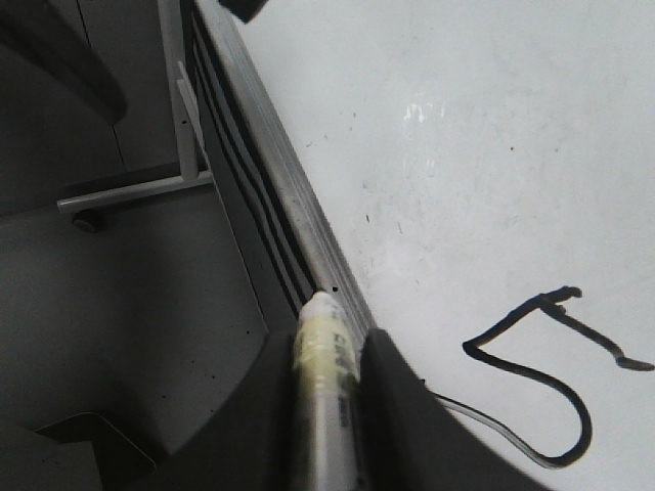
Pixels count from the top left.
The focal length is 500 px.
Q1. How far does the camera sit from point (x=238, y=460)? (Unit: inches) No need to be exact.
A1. 3 in

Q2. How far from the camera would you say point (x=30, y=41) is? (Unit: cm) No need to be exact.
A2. 12 cm

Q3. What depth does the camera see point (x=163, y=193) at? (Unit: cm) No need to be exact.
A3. 132 cm

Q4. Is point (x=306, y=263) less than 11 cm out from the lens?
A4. no

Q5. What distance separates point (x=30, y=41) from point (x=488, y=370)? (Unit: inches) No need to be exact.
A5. 8 in

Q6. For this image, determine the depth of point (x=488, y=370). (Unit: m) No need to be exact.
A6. 0.21 m

